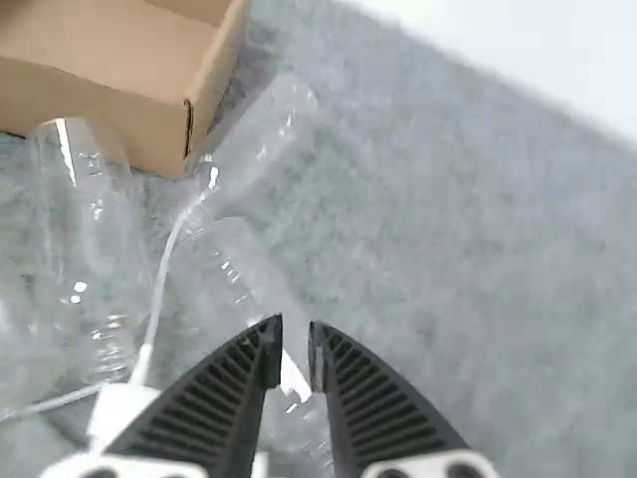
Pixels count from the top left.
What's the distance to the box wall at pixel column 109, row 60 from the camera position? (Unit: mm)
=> 266 mm.
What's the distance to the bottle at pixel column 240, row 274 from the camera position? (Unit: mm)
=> 218 mm.
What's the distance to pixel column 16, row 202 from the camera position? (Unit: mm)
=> 201 mm.
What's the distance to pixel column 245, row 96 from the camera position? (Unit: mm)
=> 284 mm.
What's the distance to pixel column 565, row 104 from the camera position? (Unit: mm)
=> 422 mm.
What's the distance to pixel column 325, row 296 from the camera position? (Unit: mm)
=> 227 mm.
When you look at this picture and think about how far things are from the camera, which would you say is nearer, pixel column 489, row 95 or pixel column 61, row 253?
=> Pixel column 61, row 253.
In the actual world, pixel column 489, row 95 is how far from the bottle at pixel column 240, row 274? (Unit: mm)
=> 278 mm.
